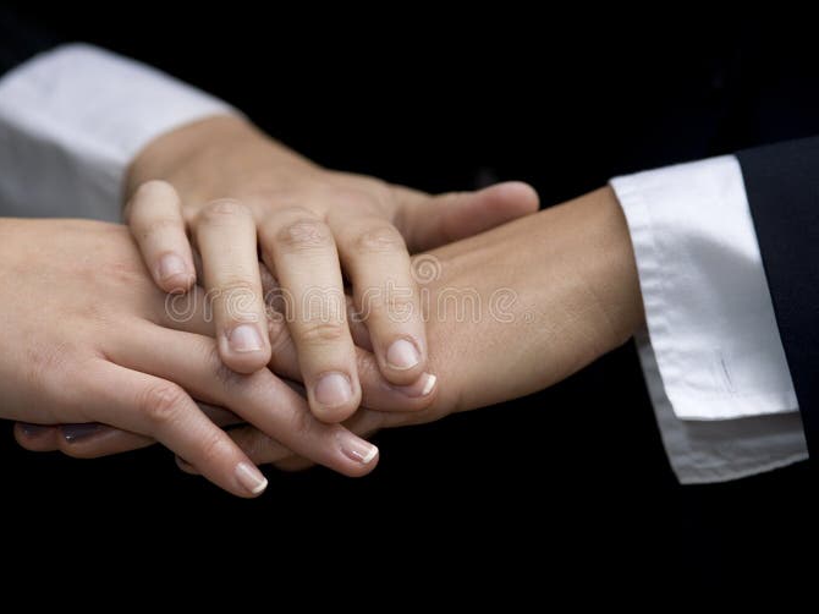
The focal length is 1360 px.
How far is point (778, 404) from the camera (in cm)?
48.4
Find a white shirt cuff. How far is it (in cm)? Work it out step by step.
Location: (709, 324)
Edge pixels: (677, 165), (741, 473)
Span in pixels = sqrt((741 - 677)**2 + (473 - 165)**2) = 315 px
Real span ~ 11.5 cm
Distance = focal length * real span / span in pixels = 1360 * 11.5 / 315 = 49.7 cm
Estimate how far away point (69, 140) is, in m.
0.670
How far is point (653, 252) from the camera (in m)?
0.495
